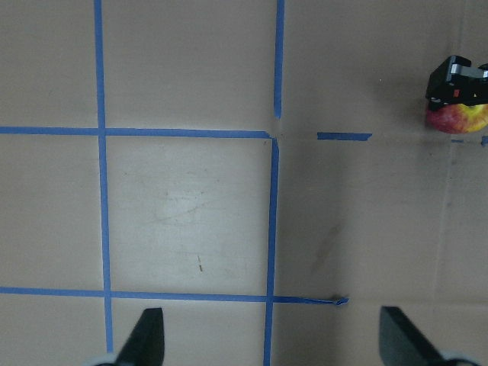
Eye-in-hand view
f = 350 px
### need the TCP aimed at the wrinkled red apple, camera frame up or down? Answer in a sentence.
The answer is up.

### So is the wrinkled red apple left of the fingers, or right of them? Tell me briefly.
Right, as far as I can tell.

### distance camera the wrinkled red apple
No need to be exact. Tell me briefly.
Close to 420 mm.

